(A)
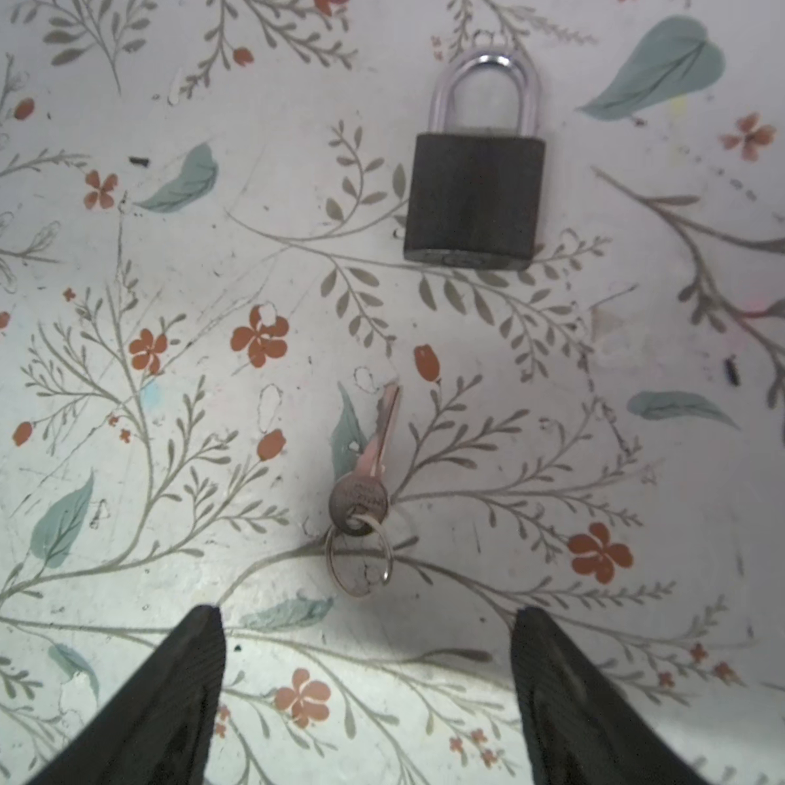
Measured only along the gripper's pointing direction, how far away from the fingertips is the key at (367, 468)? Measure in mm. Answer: 37 mm
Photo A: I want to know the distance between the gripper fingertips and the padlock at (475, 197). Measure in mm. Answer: 96 mm
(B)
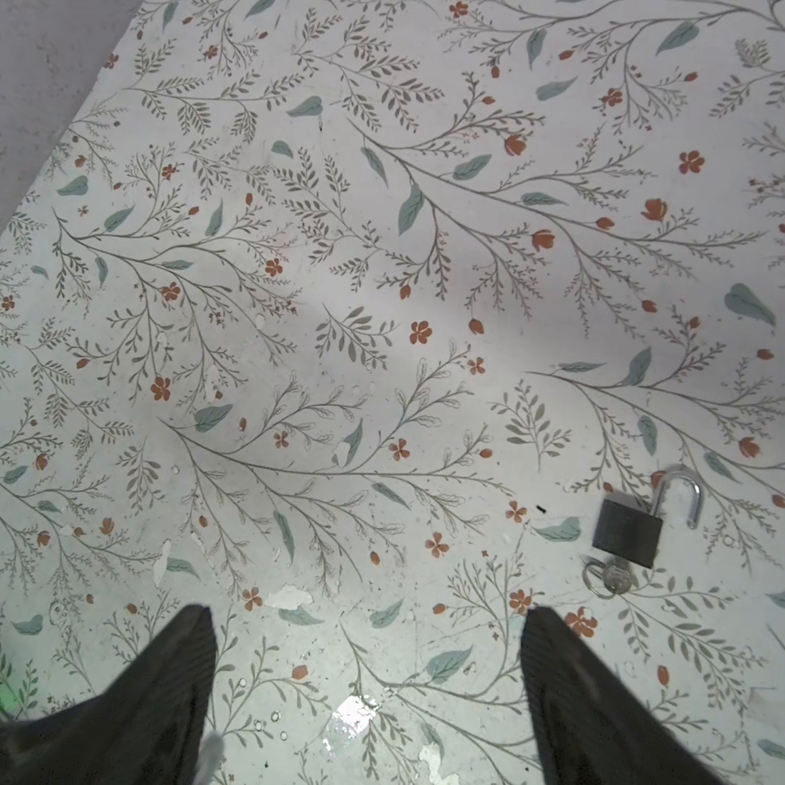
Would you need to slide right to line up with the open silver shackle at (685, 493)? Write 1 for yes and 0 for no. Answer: 1
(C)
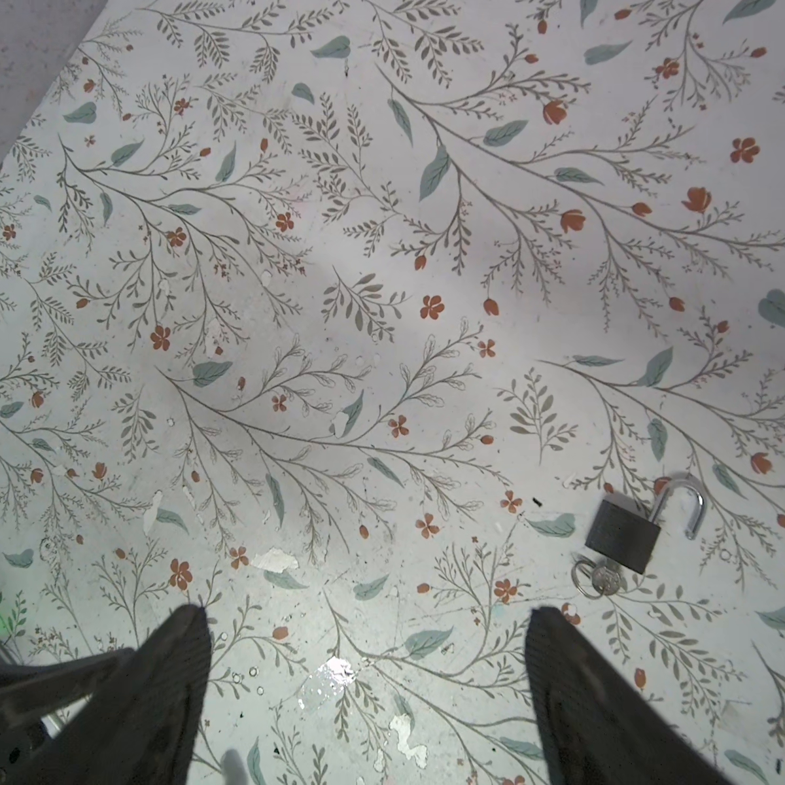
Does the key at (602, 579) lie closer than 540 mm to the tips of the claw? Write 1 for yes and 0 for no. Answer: 1
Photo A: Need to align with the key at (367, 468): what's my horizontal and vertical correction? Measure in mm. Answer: Right by 1 mm; up by 13 mm
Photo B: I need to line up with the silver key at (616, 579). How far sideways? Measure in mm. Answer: Right by 148 mm
